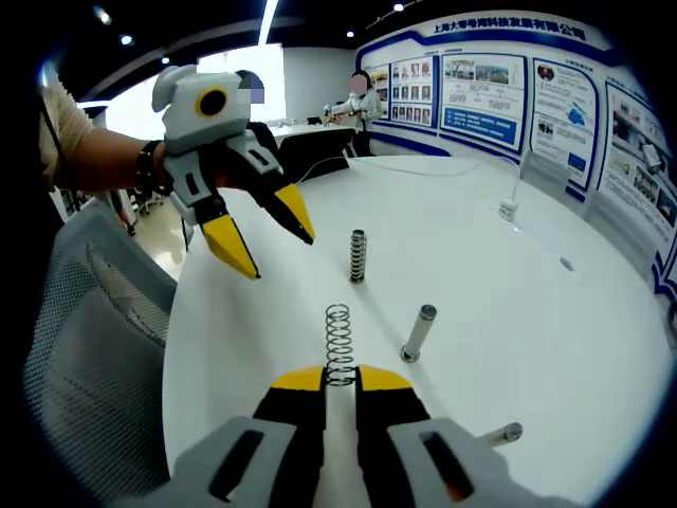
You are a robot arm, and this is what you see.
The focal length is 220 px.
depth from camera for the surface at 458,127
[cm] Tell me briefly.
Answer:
198.6 cm or so.
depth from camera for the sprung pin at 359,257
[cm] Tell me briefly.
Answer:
21.6 cm or so.
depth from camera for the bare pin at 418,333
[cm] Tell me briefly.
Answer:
14.2 cm or so.
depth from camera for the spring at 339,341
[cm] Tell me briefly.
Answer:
18.0 cm or so.
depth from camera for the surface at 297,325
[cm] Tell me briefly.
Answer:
19.3 cm or so.
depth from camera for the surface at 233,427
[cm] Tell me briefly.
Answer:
4.8 cm or so.
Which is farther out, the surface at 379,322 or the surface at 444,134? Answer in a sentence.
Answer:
The surface at 444,134 sits farther back.
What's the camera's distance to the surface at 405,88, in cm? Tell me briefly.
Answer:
247.0 cm.
